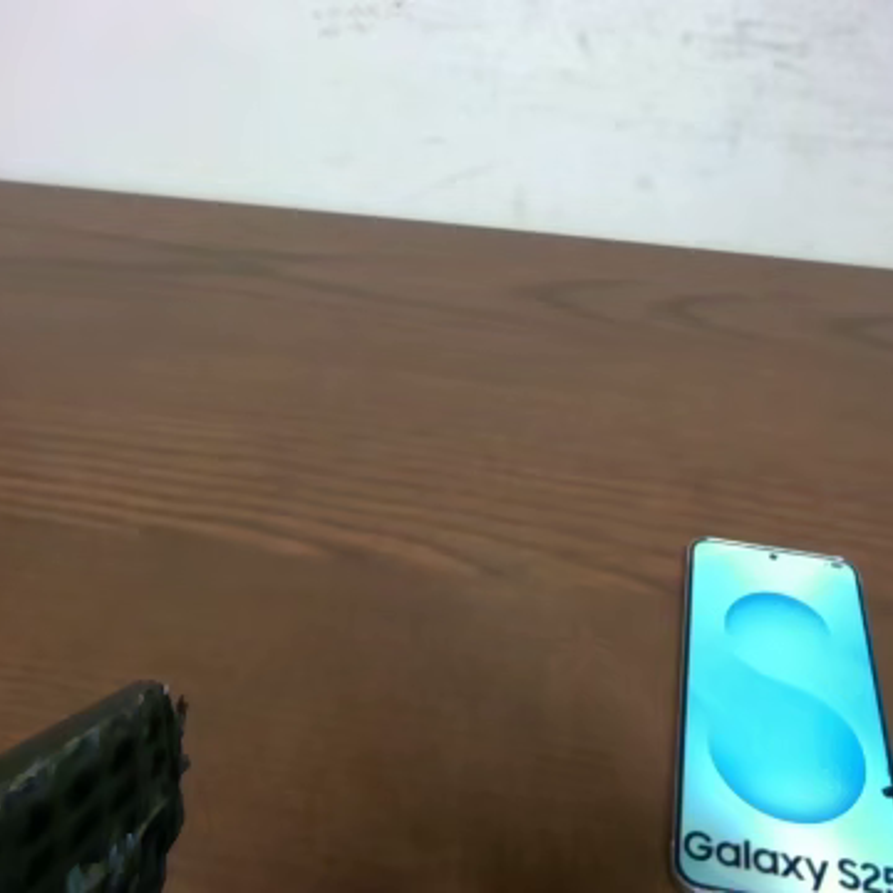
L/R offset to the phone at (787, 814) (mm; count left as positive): -75
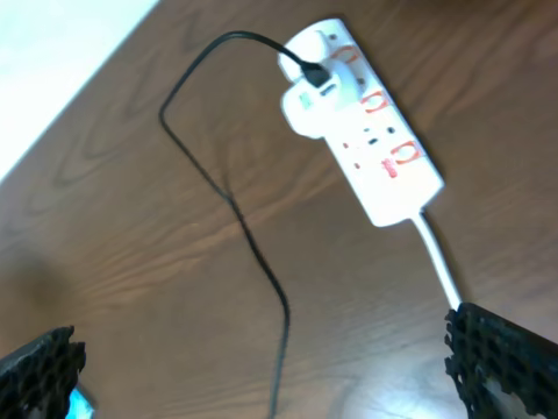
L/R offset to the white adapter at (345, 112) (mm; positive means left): -88
